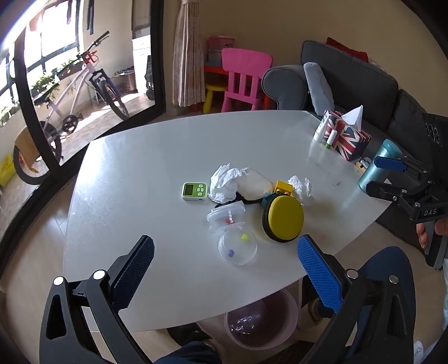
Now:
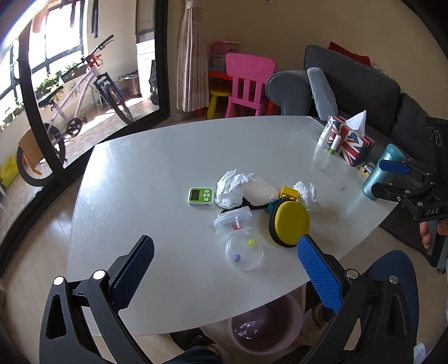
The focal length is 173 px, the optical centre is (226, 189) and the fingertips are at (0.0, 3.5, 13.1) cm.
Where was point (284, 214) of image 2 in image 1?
[278, 209]
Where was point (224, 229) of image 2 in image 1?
[217, 224]
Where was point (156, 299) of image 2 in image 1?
[152, 295]
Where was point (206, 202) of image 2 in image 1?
[199, 197]
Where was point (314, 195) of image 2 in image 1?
[308, 189]
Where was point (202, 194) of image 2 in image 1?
[196, 188]
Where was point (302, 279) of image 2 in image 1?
[298, 274]
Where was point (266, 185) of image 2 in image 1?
[260, 179]
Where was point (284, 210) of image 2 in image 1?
[278, 205]
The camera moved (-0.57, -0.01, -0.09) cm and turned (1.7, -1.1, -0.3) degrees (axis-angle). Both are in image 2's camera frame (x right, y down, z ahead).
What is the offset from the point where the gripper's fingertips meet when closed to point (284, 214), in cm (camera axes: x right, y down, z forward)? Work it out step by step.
Match in image 1: (278, 209)
Lens distortion: small
Corrected for the turn = (278, 209) rotated by (-1.7, 1.1, 0.3) degrees = (282, 215)
Parallax in x = 282 − 284 = -2 px, too small to triangulate
Estimated depth ≈ 25.3 cm
Right of the camera ≈ 8.9 cm
Down from the camera ≈ 3.7 cm
From the fingertips = (right, down, depth) − fingertips = (8.9, 3.7, 25.3) − (0.0, 3.5, 13.1) = (8.9, 0.2, 12.2) cm
Would closing now pinch that exact spot? no
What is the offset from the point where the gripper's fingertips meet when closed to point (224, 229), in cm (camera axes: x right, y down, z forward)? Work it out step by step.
Match in image 1: (217, 224)
Lens distortion: small
Corrected for the turn = (217, 224) rotated by (-1.7, 1.1, 0.3) degrees = (220, 229)
Parallax in x = 220 − 224 = -4 px, too small to triangulate
Estimated depth ≈ 28.6 cm
Right of the camera = (x − centre x) × depth / focal length = (224 − 226) × 28.6 / 173 = -0.3 cm
Down from the camera = (y − centre y) × depth / focal length = (229 − 189) × 28.6 / 173 = 6.6 cm
From the fingertips = (right, down, depth) − fingertips = (-0.3, 6.6, 28.6) − (0.0, 3.5, 13.1) = (-0.3, 3.1, 15.5) cm
Would closing now pinch that exact spot? no
